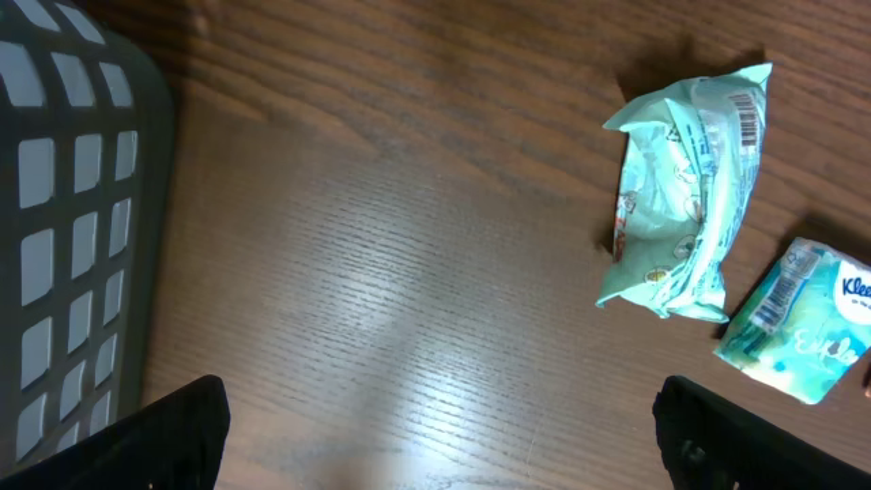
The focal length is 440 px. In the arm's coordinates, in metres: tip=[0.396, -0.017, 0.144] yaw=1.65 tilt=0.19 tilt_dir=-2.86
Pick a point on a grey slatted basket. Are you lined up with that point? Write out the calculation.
Grey slatted basket: at (86, 106)
Spot straight below the gripper: (447, 231)
Offset right in the picture: about -0.131 m
Offset up in the picture: about 0.063 m
Picture right, in the arm's axes = (cos(yaw), sin(yaw)) = (cos(1.65), sin(1.65)) = (-0.079, 0.997)
Picture up, in the arm's axes = (-sin(yaw), cos(yaw)) = (-0.997, -0.079)
Move = offset right * picture right + offset up * picture up = -0.131 * (-0.079, 0.997) + 0.063 * (-0.997, -0.079) = (-0.052, -0.136) m
Target = tip + move = (0.396, -0.017) + (-0.052, -0.136) = (0.344, -0.153) m
Length of the move = sqrt((-0.052)^2 + (-0.136)^2) = 0.146 m
Lined up (within 0.02 m)? 0.146 >= 0.02, so no
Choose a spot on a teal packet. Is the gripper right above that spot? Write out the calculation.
Teal packet: at (694, 124)
Spot straight below the gripper: (447, 231)
Offset right in the picture: about 0.102 m
Offset up in the picture: about 0.059 m
Picture right, in the arm's axes = (cos(yaw), sin(yaw)) = (cos(1.65), sin(1.65)) = (-0.079, 0.997)
Picture up, in the arm's axes = (-sin(yaw), cos(yaw)) = (-0.997, -0.079)
Move = offset right * picture right + offset up * picture up = 0.102 * (-0.079, 0.997) + 0.059 * (-0.997, -0.079) = (-0.067, 0.097) m
Target = tip + move = (0.396, -0.017) + (-0.067, 0.097) = (0.329, 0.080) m
Length of the move = sqrt((-0.067)^2 + 0.097^2) = 0.118 m
Lined up (within 0.02 m)? 0.118 >= 0.02, so no
